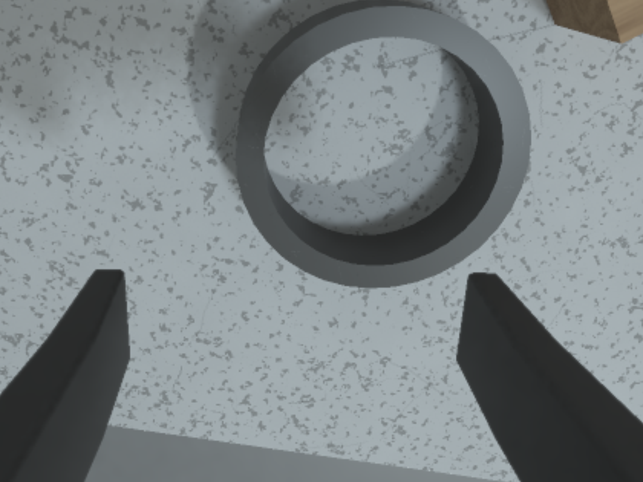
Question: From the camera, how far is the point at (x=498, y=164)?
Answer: Approximately 8.2 inches

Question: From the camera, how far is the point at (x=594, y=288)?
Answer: Approximately 10.2 inches

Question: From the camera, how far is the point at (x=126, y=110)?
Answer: Approximately 8.3 inches

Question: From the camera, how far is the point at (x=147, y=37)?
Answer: Approximately 7.9 inches

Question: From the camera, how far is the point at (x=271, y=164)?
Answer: Approximately 8.9 inches

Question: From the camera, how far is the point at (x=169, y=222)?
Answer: Approximately 9.1 inches

